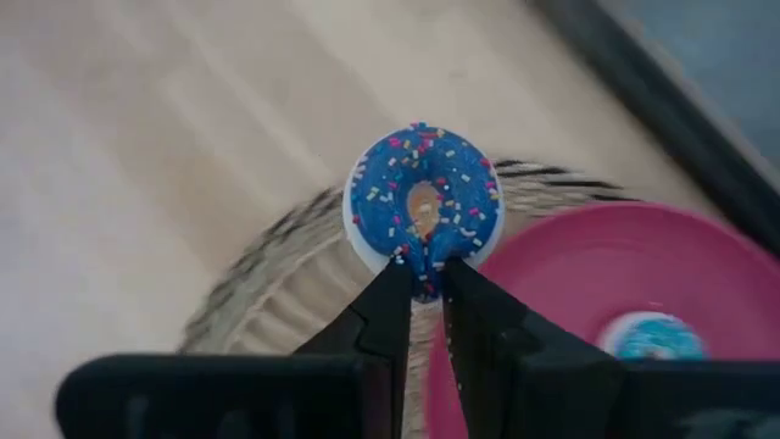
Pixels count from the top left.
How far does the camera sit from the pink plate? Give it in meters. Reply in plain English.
It's 0.208m away.
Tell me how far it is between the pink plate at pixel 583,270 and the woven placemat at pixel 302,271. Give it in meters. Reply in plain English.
Looks like 0.154m.
